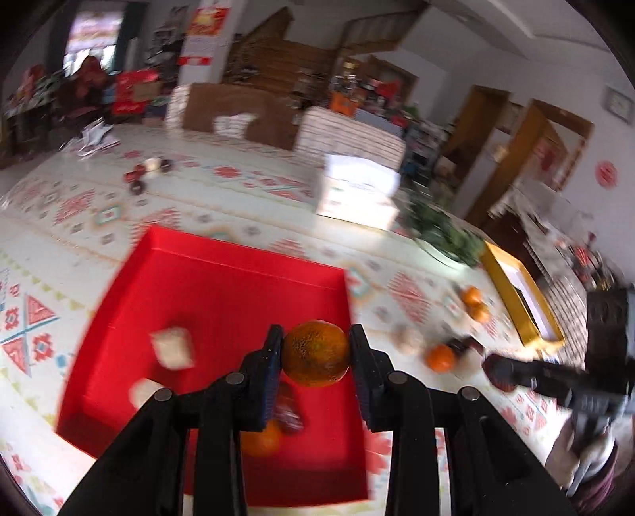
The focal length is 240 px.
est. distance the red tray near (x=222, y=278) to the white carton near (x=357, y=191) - 26.0 cm
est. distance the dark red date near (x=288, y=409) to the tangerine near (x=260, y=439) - 3.3 cm
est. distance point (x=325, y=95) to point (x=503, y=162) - 217.1 cm
